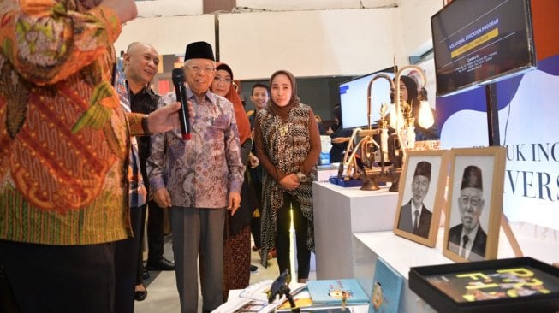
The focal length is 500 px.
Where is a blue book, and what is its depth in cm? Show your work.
Pixel: (336, 292)
Opposite edges: (308, 290), (366, 294)
Size in pixels = sqrt((366 - 308)^2 + (294 - 290)^2) = 58 px
True size ≈ 20.8 cm
Depth = focal length * true size / size in pixels = 500 * 20.8 / 58 = 179.3 cm
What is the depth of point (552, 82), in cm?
255.1
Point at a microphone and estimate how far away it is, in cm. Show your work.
Pixel: (183, 102)
Opposite edges: (177, 68), (187, 139)
Size in pixels = sqrt((187 - 177)^2 + (139 - 68)^2) = 72 px
True size ≈ 25.3 cm
Depth = focal length * true size / size in pixels = 500 * 25.3 / 72 = 175.7 cm
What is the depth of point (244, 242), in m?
3.187
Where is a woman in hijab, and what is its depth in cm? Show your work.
Pixel: (247, 194)
Opposite edges: (228, 66), (239, 288)
Size in pixels = sqrt((239 - 228)^2 + (288 - 66)^2) = 222 px
True size ≈ 141.4 cm
Depth = focal length * true size / size in pixels = 500 * 141.4 / 222 = 318.5 cm
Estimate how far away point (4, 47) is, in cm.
129.1
